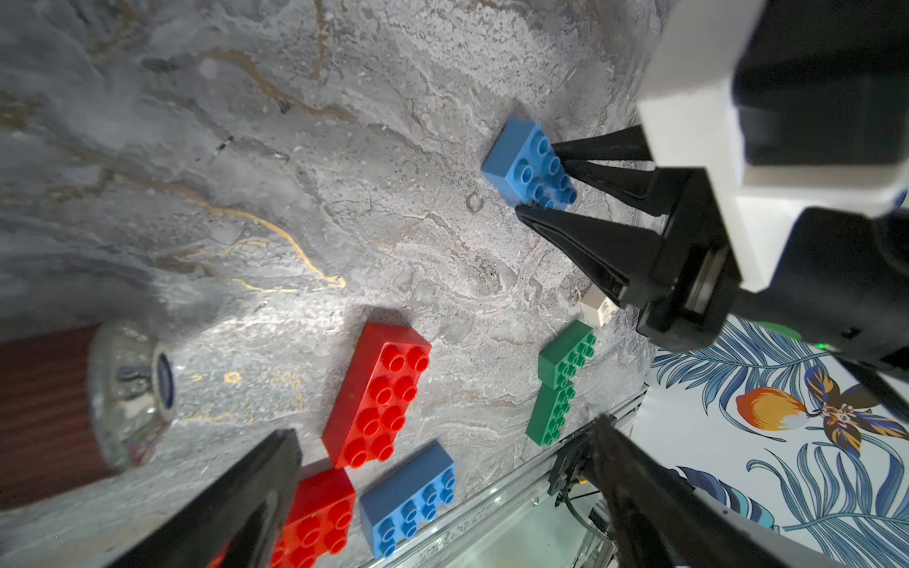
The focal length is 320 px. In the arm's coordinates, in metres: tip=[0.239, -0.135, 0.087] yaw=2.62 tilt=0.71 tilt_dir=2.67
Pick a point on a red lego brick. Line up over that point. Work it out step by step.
Red lego brick: pixel (389, 361)
Spot straight below the gripper: (340, 327)
Offset right in the image ≈ 0.012 m
Offset up in the image ≈ -0.011 m
Image right, in the arm's axes = (cos(yaw), sin(yaw)) = (cos(2.62), sin(2.62)) = (-0.867, 0.498)
Image up, in the arm's axes = (-sin(yaw), cos(yaw)) = (-0.498, -0.867)
Move = offset right * image right + offset up * image up = 0.012 * (-0.867, 0.498) + (-0.011) * (-0.498, -0.867) = (-0.005, 0.016) m
New position = tip + move = (0.239, -0.135) + (-0.005, 0.016) = (0.234, -0.119) m
Length of the move = sqrt((-0.005)^2 + 0.016^2) = 0.017 m
Already lined up (within 0.02 m)? 0.017 < 0.02, so yes
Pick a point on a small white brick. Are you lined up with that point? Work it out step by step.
Small white brick: pixel (598, 308)
Spot straight below the gripper: (340, 327)
Offset right in the image ≈ 0.235 m
Offset up in the image ≈ -0.074 m, ignoring height (the point only appears above the landing spot because of the viewpoint)
Image right, in the arm's axes = (cos(yaw), sin(yaw)) = (cos(2.62), sin(2.62)) = (-0.867, 0.498)
Image up, in the arm's axes = (-sin(yaw), cos(yaw)) = (-0.498, -0.867)
Move = offset right * image right + offset up * image up = 0.235 * (-0.867, 0.498) + (-0.074) * (-0.498, -0.867) = (-0.167, 0.181) m
New position = tip + move = (0.239, -0.135) + (-0.167, 0.181) = (0.072, 0.046) m
Length of the move = sqrt((-0.167)^2 + 0.181^2) = 0.246 m
Lined up (within 0.02 m)? 0.246 >= 0.02, so no
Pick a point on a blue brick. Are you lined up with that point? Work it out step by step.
Blue brick: pixel (402, 503)
Spot straight below the gripper: (340, 327)
Offset right in the image ≈ 0.016 m
Offset up in the image ≈ -0.126 m
Image right, in the arm's axes = (cos(yaw), sin(yaw)) = (cos(2.62), sin(2.62)) = (-0.867, 0.498)
Image up, in the arm's axes = (-sin(yaw), cos(yaw)) = (-0.498, -0.867)
Move = offset right * image right + offset up * image up = 0.016 * (-0.867, 0.498) + (-0.126) * (-0.498, -0.867) = (0.049, 0.117) m
New position = tip + move = (0.239, -0.135) + (0.049, 0.117) = (0.288, -0.018) m
Length of the move = sqrt(0.049^2 + 0.117^2) = 0.127 m
Lined up (within 0.02 m)? 0.127 >= 0.02, so no
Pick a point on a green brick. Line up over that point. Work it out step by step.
Green brick: pixel (566, 353)
Spot straight below the gripper: (340, 327)
Offset right in the image ≈ 0.192 m
Offset up in the image ≈ -0.103 m
Image right, in the arm's axes = (cos(yaw), sin(yaw)) = (cos(2.62), sin(2.62)) = (-0.867, 0.498)
Image up, in the arm's axes = (-sin(yaw), cos(yaw)) = (-0.498, -0.867)
Move = offset right * image right + offset up * image up = 0.192 * (-0.867, 0.498) + (-0.103) * (-0.498, -0.867) = (-0.115, 0.185) m
New position = tip + move = (0.239, -0.135) + (-0.115, 0.185) = (0.124, 0.050) m
Length of the move = sqrt((-0.115)^2 + 0.185^2) = 0.218 m
Already lined up (within 0.02 m)? 0.218 >= 0.02, so no
